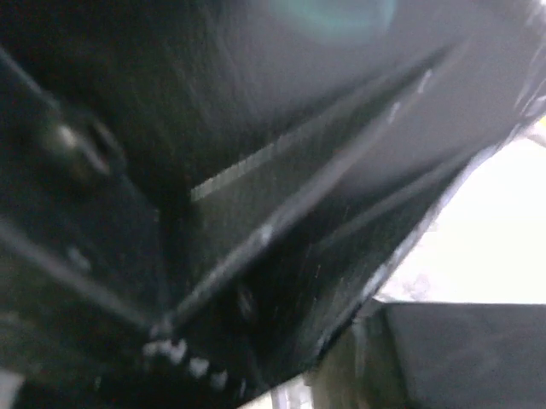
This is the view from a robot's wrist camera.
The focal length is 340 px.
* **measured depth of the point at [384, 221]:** 0.06m
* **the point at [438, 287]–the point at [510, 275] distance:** 0.03m
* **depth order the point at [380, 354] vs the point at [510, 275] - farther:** the point at [510, 275]
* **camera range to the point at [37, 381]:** 0.03m
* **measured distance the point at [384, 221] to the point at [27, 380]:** 0.05m
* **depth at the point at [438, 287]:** 0.15m
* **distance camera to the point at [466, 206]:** 0.14m
